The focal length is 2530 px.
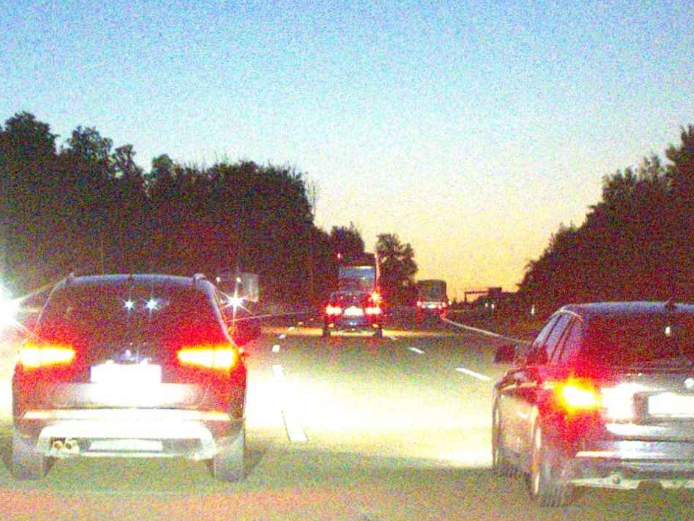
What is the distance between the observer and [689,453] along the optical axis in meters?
15.1

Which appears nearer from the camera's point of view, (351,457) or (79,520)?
(79,520)

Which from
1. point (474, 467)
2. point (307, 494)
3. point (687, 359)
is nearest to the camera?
point (687, 359)

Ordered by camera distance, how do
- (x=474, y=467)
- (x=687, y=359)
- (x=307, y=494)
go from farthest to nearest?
1. (x=474, y=467)
2. (x=307, y=494)
3. (x=687, y=359)

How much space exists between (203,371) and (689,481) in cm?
342

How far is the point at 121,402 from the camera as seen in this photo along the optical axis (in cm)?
1648

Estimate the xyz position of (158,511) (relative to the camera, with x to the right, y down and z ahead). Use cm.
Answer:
(-125, 166, 1674)

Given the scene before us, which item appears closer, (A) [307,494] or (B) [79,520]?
(B) [79,520]

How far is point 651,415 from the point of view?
15110 millimetres

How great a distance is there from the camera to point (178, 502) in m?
17.4

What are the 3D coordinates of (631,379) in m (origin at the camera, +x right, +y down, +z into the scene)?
(1.71, 0.71, 15.31)

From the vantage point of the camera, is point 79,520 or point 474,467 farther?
point 474,467

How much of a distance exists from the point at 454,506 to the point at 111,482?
299 centimetres

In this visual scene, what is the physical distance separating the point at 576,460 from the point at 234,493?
2.83 metres

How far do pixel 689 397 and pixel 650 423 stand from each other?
0.28 meters

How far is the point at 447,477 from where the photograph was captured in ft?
65.2

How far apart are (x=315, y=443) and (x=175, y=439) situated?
747 centimetres

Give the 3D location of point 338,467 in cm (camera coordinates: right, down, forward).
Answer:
(-7, 168, 2069)

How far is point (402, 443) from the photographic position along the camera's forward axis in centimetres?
2422

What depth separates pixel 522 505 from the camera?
17451 millimetres

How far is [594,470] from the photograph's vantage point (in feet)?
50.6

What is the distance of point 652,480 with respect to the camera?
49.3 feet

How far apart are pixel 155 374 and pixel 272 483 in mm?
2732
